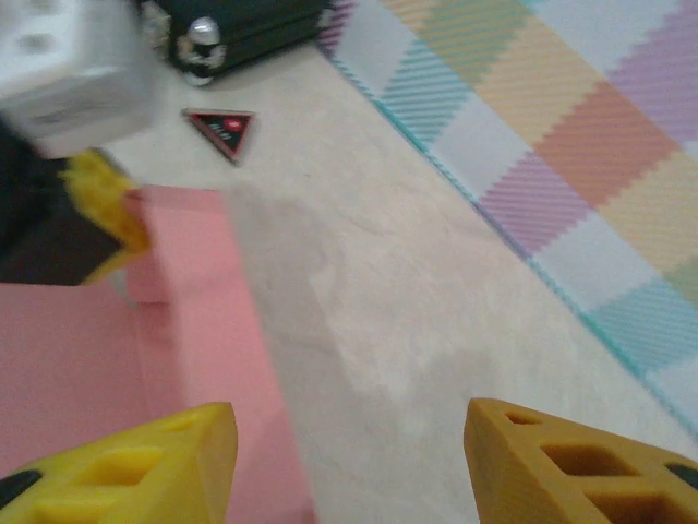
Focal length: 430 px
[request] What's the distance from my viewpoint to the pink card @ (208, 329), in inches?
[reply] 7.1 in
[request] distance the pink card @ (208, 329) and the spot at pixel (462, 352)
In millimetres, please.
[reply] 255 mm
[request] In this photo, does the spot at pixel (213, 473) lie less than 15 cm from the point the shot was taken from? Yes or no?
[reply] Yes
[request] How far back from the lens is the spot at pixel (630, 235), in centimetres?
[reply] 41.2 cm
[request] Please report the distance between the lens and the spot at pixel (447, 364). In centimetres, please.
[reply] 36.0 cm
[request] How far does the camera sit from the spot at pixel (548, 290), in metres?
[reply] 0.457 m
